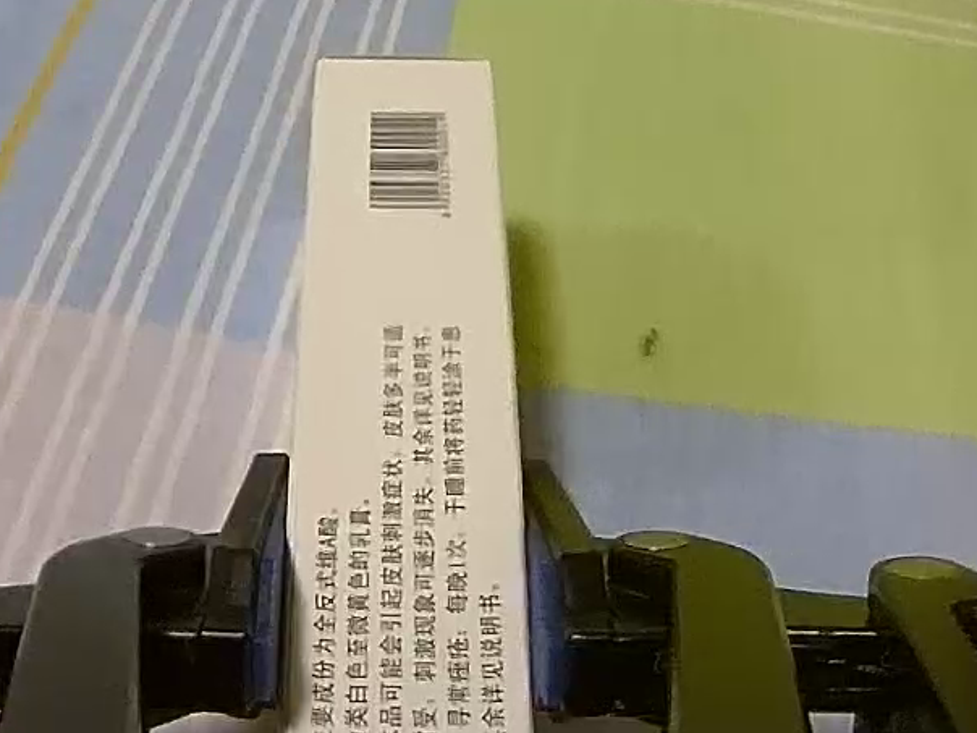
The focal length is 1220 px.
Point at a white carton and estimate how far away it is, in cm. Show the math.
Position in the image: (406, 536)
Edges: (291, 441), (516, 441)
Span in the image = 516 − 291 = 225 px
True span ≈ 2.3 cm
Depth = focal length × true span ÷ span in the image = 1220 × 2.3 ÷ 225 = 12.5 cm
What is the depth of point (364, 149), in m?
0.150
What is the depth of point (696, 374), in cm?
18.7
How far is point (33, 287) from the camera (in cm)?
19.6
